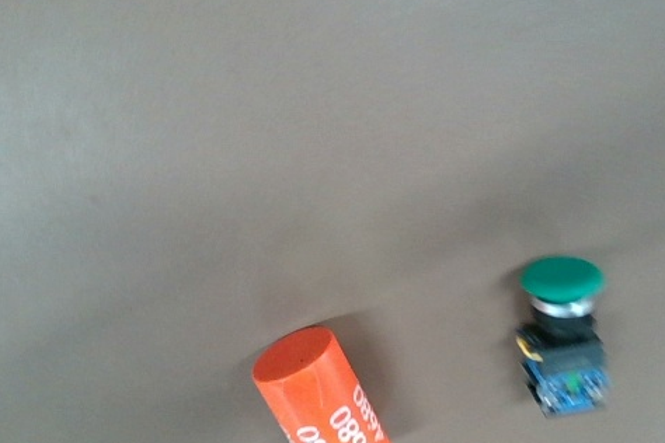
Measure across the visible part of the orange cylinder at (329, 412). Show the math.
Real size ≈ 4.3 cm
Edges: (286, 436), (363, 395)
Apparent size = √((363 − 286)² + (436 − 395)²) = 87 px
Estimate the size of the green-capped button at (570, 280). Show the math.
Real size ≈ 3.8 cm
Edges: (521, 280), (603, 280)
Apparent size = 603 − 521 = 82 px
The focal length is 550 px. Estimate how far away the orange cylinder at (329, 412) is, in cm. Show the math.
Depth = focal length × real size ÷ apparent size = 550 × 4.3 ÷ 87 = 27.2 cm
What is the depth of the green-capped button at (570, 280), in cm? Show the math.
Depth = focal length × real size ÷ apparent size = 550 × 3.8 ÷ 82 = 25.5 cm
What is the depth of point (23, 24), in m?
0.24
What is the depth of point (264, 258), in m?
0.28
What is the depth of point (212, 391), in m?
0.30
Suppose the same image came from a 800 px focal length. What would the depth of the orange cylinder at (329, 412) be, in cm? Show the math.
Depth = focal length × real size ÷ apparent size = 800 × 4.3 ÷ 87 = 39.5 cm
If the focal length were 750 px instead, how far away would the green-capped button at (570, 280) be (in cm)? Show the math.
Depth = focal length × real size ÷ apparent size = 750 × 3.8 ÷ 82 = 34.8 cm
